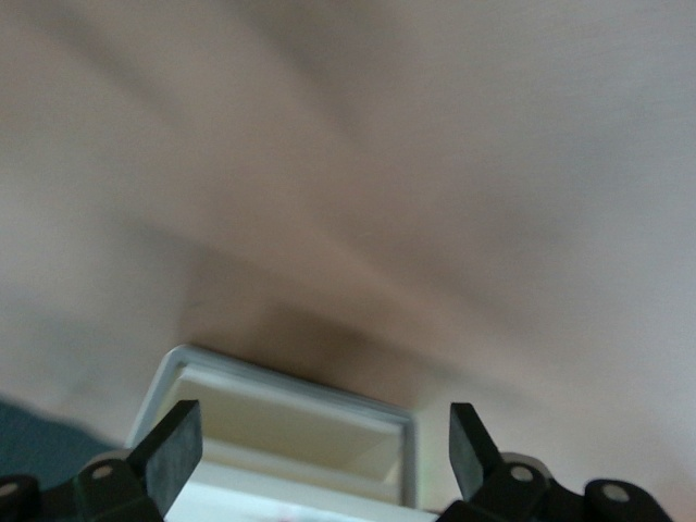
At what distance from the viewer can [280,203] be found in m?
0.277

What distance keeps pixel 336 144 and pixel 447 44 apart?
0.254 ft

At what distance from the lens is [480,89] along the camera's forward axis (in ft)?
0.674

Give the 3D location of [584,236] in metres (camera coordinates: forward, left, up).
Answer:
(0.262, -0.146, 0.018)

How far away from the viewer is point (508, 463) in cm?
11.0

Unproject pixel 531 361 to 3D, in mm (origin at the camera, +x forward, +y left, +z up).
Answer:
(375, -161, -86)

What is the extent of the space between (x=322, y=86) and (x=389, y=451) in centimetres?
41.3

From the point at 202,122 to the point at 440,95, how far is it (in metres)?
0.133

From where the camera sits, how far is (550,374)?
0.386m

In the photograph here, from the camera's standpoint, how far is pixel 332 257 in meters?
0.309

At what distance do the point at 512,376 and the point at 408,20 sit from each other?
0.327 m

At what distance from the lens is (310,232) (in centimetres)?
29.2

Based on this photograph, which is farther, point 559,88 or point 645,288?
point 645,288

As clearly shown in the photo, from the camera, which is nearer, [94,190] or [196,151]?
[196,151]

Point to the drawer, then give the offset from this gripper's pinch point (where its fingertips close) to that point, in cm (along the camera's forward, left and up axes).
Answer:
(284,380), offset (28.6, 6.1, -6.0)

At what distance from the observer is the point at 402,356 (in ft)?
1.300

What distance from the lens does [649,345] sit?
0.334 meters

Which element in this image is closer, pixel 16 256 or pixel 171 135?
pixel 171 135
